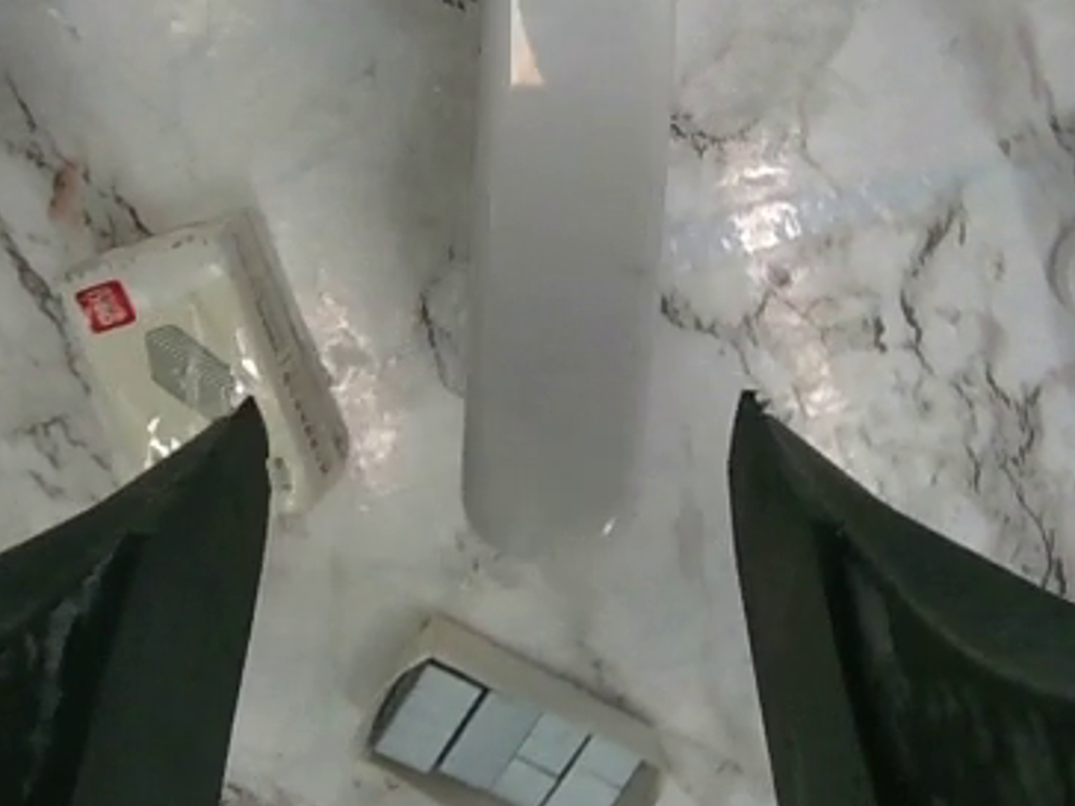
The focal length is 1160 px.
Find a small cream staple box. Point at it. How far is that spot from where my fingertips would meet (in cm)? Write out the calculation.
Where the fingertips would meet: pixel (497, 440), depth ≈ 14.9 cm
Small cream staple box: pixel (187, 323), depth ≈ 20.2 cm
Forward = object depth - fingertip depth = 20.2 - 14.9 = 5.3 cm
Right of the fingertips ≈ -5.6 cm
Down from the fingertips ≈ -1.3 cm
Straight-line distance = sqrt(forward^2 + right^2 + down^2) = sqrt(5.3^2 + (-5.6)^2 + (-1.3)^2) = 7.8 cm
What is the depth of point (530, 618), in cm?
23.6
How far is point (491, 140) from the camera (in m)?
0.167
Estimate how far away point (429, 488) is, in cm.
22.8
